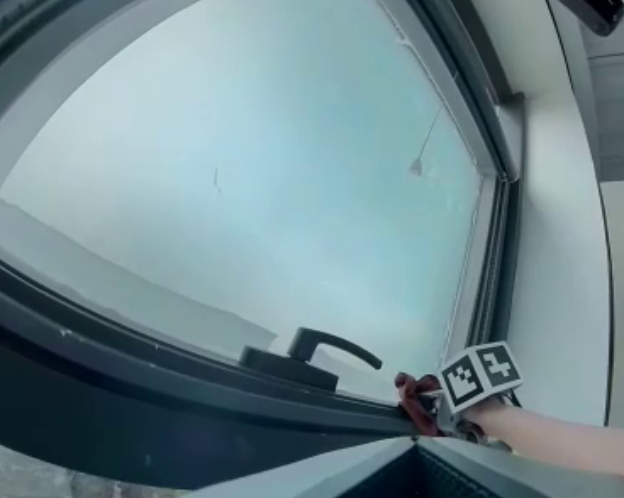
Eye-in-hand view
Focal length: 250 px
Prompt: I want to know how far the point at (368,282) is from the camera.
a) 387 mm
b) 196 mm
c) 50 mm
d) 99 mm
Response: a

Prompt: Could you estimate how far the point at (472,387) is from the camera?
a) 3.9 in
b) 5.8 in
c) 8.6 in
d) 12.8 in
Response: c

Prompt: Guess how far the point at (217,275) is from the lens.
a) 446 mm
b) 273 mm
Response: b

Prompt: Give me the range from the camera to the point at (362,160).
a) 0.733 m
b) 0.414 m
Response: b

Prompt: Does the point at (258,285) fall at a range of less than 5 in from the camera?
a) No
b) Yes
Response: a

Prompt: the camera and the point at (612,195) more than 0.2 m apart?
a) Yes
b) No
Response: a

